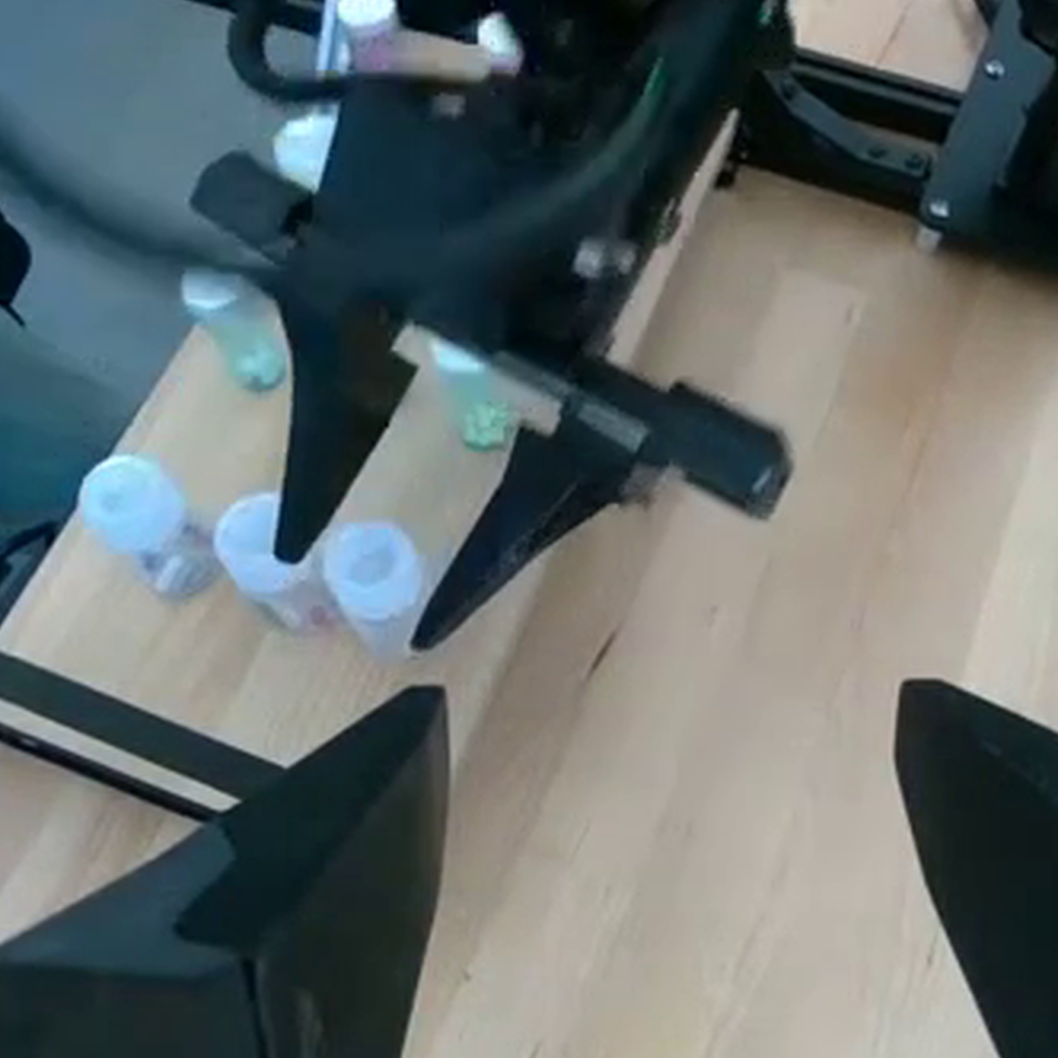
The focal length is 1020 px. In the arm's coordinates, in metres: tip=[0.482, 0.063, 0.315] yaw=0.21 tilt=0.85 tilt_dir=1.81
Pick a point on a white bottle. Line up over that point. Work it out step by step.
White bottle: at (250, 568)
Where the gripper would land: (658, 1001)
Offset right in the image ≈ -0.142 m
Offset up in the image ≈ 0.134 m
Image right, in the arm's axes = (cos(yaw), sin(yaw)) = (cos(0.21), sin(0.21)) = (0.978, 0.208)
Image up, in the arm's axes = (-sin(yaw), cos(yaw)) = (-0.208, 0.978)
Move = offset right × image right + offset up × image up = -0.142 × (0.978, 0.208) + 0.134 × (-0.208, 0.978) = (-0.167, 0.102) m
New position = tip + move = (0.482, 0.063) + (-0.167, 0.102) = (0.315, 0.165) m
Distance to move = √((-0.167)² + 0.102²) = 0.196 m
Lined up before moving (within 0.02 m)? 0.196 ≥ 0.02, so no
